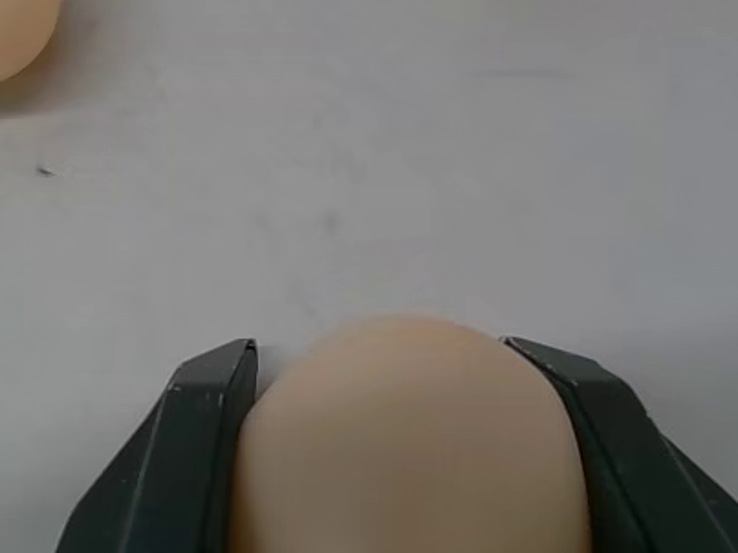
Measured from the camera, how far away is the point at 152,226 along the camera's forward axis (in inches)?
4.33

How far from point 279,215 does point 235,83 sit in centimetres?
2.7

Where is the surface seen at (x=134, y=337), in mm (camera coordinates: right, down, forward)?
(-34, 9, 101)

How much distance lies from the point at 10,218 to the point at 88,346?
27 millimetres

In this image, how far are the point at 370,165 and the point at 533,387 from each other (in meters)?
0.051

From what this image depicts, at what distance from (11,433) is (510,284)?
0.072 metres

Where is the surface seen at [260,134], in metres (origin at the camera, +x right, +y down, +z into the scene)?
(-0.018, -0.023, 0.118)

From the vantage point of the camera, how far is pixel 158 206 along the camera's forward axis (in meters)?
0.112

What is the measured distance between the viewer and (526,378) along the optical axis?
7.8 cm

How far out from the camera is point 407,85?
0.404 feet

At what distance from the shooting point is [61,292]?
0.105 m

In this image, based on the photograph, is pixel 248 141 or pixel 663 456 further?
pixel 248 141

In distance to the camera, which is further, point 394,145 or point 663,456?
point 394,145

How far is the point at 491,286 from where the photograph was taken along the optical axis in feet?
0.342

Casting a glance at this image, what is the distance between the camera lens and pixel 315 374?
0.078m

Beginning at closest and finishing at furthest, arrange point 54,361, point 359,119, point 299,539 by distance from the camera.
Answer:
point 299,539, point 54,361, point 359,119

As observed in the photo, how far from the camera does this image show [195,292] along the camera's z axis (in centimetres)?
10.5

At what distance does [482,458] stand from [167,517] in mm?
30

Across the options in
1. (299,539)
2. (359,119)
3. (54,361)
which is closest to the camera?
(299,539)

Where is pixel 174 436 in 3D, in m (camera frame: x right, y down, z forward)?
(-0.020, 0.016, 0.071)

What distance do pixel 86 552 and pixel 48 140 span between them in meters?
0.079

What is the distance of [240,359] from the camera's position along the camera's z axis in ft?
0.305

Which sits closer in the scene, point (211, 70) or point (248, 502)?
point (248, 502)
